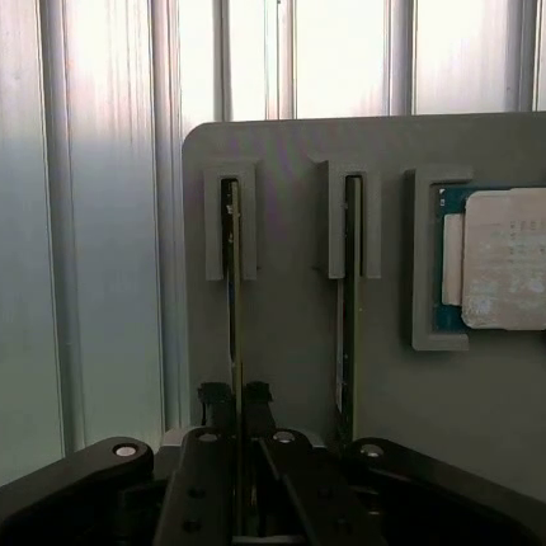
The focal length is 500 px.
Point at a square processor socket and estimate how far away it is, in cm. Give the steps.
Position in the image: (531, 254)
Edge pixels: (534, 188), (534, 329)
Apparent span = 329 - 188 = 141 px
Physical span ≈ 4.2 cm
Depth = focal length * physical span / apparent span = 500 * 4.2 / 141 = 14.9 cm
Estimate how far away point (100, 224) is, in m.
0.18
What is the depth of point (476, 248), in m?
0.15
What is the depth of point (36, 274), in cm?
18.6
